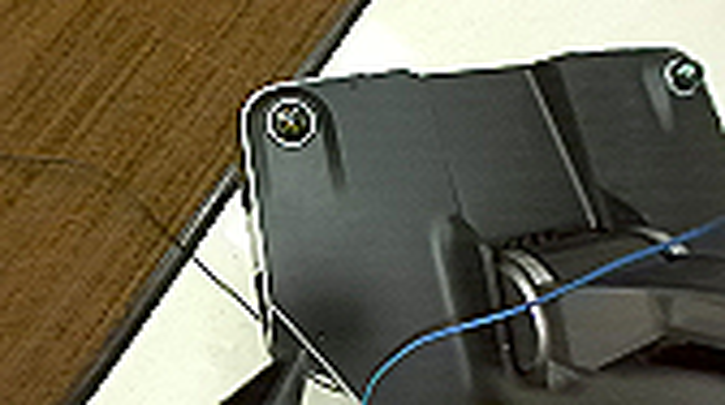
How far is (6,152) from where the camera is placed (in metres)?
0.653

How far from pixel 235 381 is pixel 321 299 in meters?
0.382

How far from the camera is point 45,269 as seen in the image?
645 mm

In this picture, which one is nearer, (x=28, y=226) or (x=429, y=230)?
(x=429, y=230)

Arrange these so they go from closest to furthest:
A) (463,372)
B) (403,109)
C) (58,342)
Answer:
(463,372), (403,109), (58,342)

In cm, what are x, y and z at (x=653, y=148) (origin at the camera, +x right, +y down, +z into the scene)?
(39.7, -7.4, 53.3)

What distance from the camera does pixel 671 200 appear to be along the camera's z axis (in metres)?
0.514

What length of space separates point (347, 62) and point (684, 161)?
55.8 cm

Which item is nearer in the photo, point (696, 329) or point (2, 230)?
point (696, 329)

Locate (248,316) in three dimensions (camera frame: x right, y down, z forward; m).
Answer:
(-0.197, 0.197, 0.675)

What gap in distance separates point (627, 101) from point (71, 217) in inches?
34.78

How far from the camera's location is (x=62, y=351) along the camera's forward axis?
2.088ft

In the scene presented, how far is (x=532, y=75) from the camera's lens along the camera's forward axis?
1.855ft

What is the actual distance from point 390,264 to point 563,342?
0.168m

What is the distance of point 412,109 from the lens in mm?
458

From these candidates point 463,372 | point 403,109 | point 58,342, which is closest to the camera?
point 463,372

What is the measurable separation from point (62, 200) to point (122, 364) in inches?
11.55

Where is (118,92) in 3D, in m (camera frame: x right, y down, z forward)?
(-0.432, -0.196, 0.693)

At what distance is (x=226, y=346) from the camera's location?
2.189 feet

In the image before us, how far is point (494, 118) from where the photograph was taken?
0.519m

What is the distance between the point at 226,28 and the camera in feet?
2.424

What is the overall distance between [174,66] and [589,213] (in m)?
0.722

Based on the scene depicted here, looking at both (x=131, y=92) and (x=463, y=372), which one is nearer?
(x=463, y=372)
